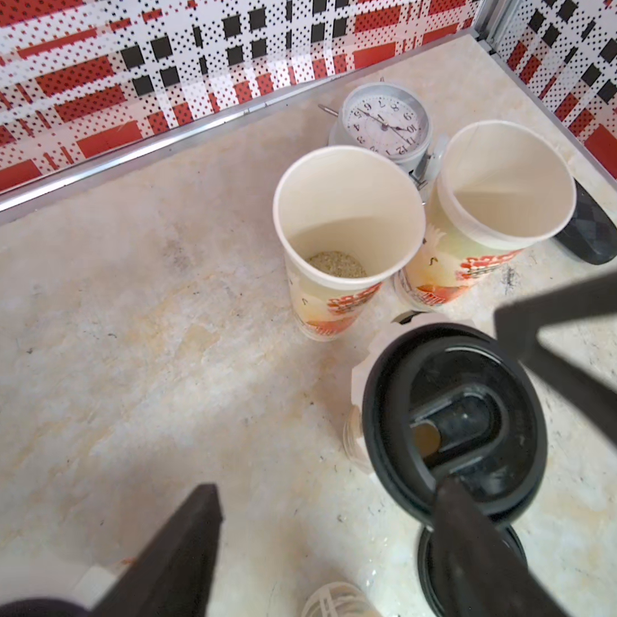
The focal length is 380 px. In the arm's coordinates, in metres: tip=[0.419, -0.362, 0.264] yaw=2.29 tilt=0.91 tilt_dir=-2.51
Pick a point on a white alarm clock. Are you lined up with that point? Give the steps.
White alarm clock: at (386, 119)
Going straight down, the gripper lands at: (292, 484)
Error right in the picture ≈ 0.092 m
Error up in the picture ≈ 0.342 m
Picture right, in the arm's axes = (cos(yaw), sin(yaw)) = (cos(2.29), sin(2.29)) = (-0.659, 0.752)
Picture up, in the arm's axes = (-sin(yaw), cos(yaw)) = (-0.752, -0.659)
Move = error right * picture right + error up * picture up = 0.092 * (-0.659, 0.752) + 0.342 * (-0.752, -0.659) = (-0.318, -0.156) m
New position = tip + move = (0.419, -0.362) + (-0.318, -0.156) = (0.101, -0.518) m
Length of the move = sqrt((-0.318)^2 + (-0.156)^2) = 0.354 m
Lined up (within 0.02 m)? 0.354 >= 0.02, so no
